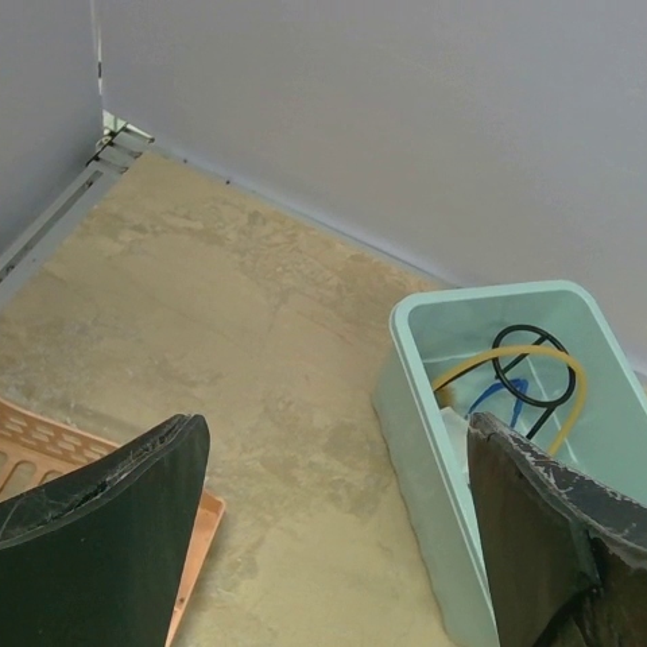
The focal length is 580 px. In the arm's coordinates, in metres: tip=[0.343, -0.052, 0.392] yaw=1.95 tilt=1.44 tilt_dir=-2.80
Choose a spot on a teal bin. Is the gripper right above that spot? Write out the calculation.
Teal bin: at (446, 324)
Spot straight below the gripper: (206, 626)
Error right in the image: about 0.165 m
Error up in the image: about 0.236 m
Image right, in the arm's axes = (cos(yaw), sin(yaw)) = (cos(1.95), sin(1.95)) = (-0.370, 0.929)
Image up, in the arm's axes = (-sin(yaw), cos(yaw)) = (-0.929, -0.370)
Move = error right * image right + error up * image up = 0.165 * (-0.370, 0.929) + 0.236 * (-0.929, -0.370) = (-0.280, 0.066) m
Goal = tip + move = (0.343, -0.052) + (-0.280, 0.066) = (0.063, 0.014) m
Distance to move = sqrt((-0.280)^2 + 0.066^2) = 0.288 m
Lined up (within 0.02 m)? 0.288 >= 0.02, so no
